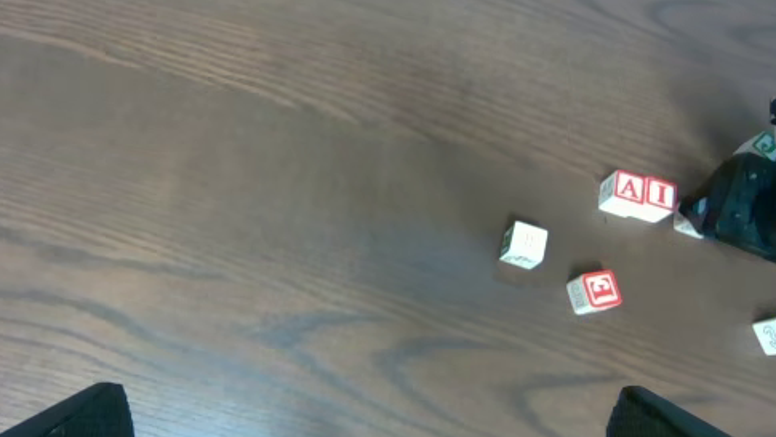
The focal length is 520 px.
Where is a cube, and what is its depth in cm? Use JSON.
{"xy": [524, 250], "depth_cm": 45.1}
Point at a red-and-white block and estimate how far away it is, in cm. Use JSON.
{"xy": [637, 196], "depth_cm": 48.0}
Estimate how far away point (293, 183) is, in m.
0.485
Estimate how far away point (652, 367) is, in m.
0.457
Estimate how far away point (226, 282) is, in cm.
44.8
